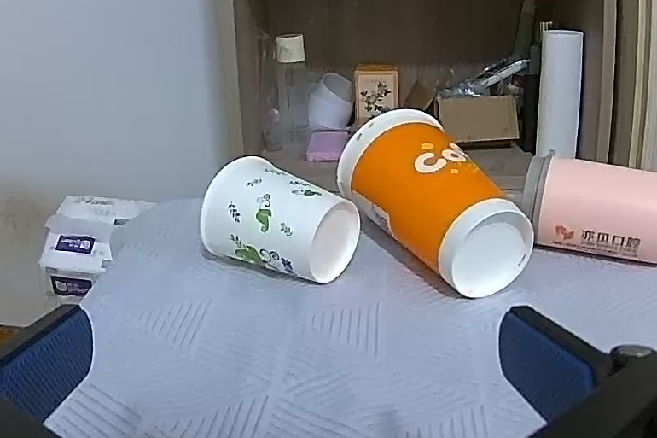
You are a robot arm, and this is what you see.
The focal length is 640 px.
Moving the orange paper cup located at (431, 201) horizontally to reach the white leaf-print paper cup located at (277, 219): right or left? Answer: left
Relative to the orange paper cup located at (431, 201), where is the pink cup located at (610, 213) along the camera's left/right, up/down and forward/back axes? Answer: 12.2 cm right, 0.9 cm down, 0.0 cm back
Is the orange paper cup located at (431, 201) over 4.5 cm across? Reply YES or NO. Answer: YES
Check this for me: is the white leaf-print paper cup located at (277, 219) narrower than 2.7 cm? Reply YES or NO. Answer: NO
